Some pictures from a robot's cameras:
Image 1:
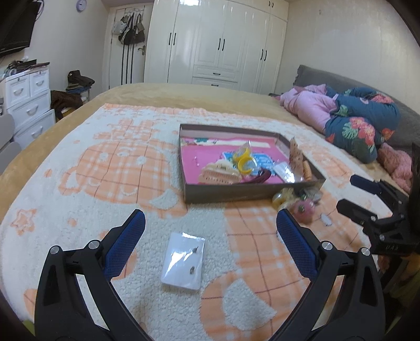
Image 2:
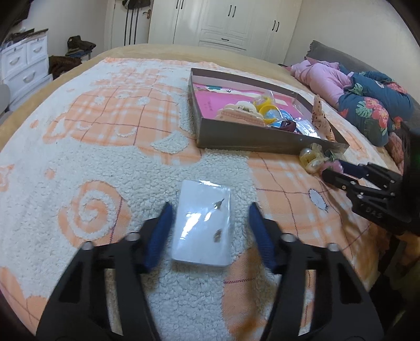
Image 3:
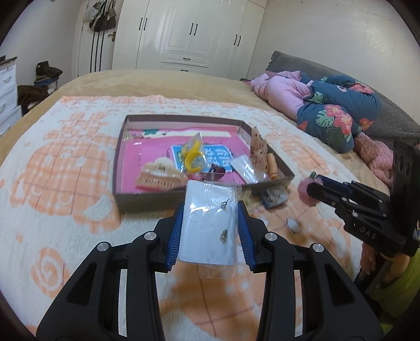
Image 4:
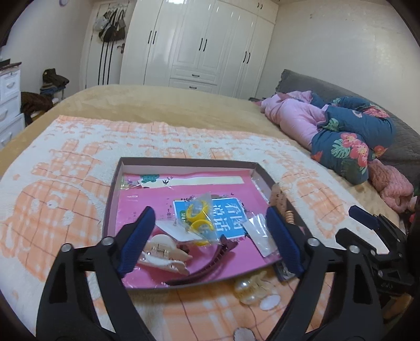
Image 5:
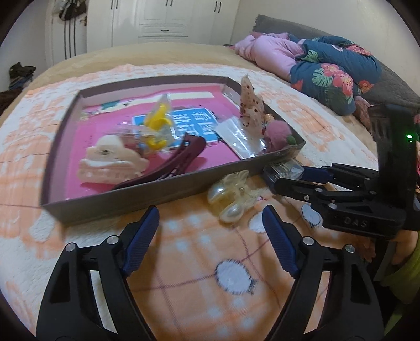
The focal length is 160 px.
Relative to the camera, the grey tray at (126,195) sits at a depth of eleven centimetres.
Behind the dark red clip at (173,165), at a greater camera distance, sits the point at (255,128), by five centimetres.
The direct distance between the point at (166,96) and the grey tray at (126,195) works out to fourteen centimetres.
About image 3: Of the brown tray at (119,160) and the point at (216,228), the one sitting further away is the brown tray at (119,160).
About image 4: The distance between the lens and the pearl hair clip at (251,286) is fifteen centimetres.
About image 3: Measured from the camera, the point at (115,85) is sixty-six centimetres away.
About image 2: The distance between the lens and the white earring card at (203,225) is ten centimetres.
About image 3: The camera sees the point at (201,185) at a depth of twelve centimetres.
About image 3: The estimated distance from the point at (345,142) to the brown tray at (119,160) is eighty-four centimetres.
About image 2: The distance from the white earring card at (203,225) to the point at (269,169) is eleven centimetres.
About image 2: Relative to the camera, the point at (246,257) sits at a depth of ten centimetres.
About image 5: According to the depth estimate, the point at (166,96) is nineteen centimetres from the camera.
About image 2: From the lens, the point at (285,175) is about eighteen centimetres away.
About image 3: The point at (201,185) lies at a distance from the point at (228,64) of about two hundred ninety-five centimetres.
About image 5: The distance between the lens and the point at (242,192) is thirteen centimetres.
